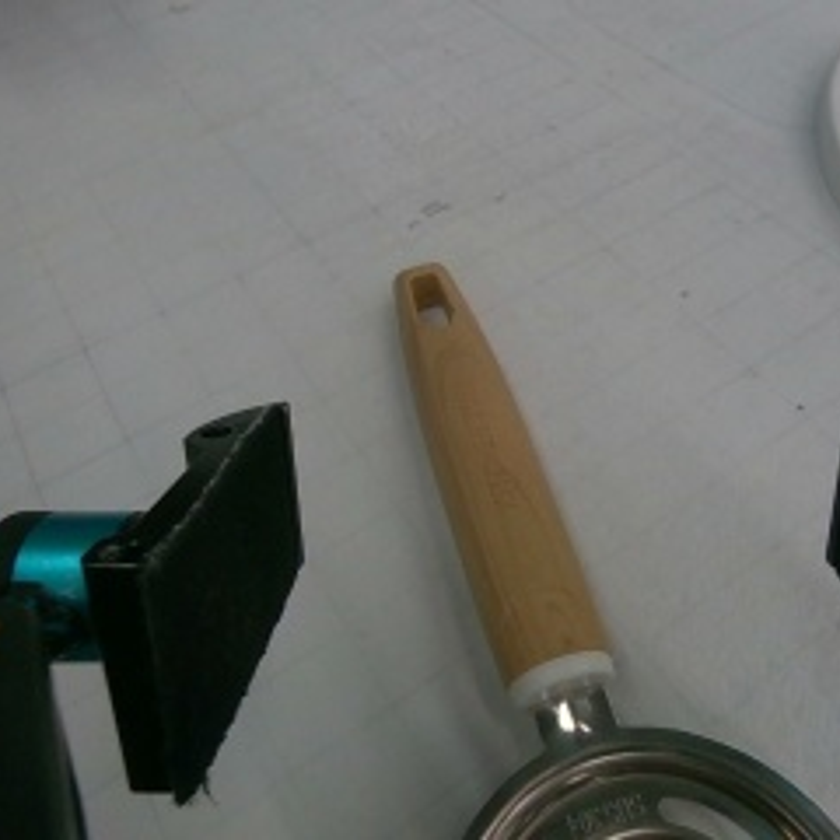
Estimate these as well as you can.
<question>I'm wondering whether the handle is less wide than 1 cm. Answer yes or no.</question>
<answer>No.</answer>
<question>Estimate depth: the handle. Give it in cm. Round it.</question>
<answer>It's roughly 14 cm from the lens.</answer>
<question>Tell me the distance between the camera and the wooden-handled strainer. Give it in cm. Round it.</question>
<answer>Roughly 13 cm.</answer>
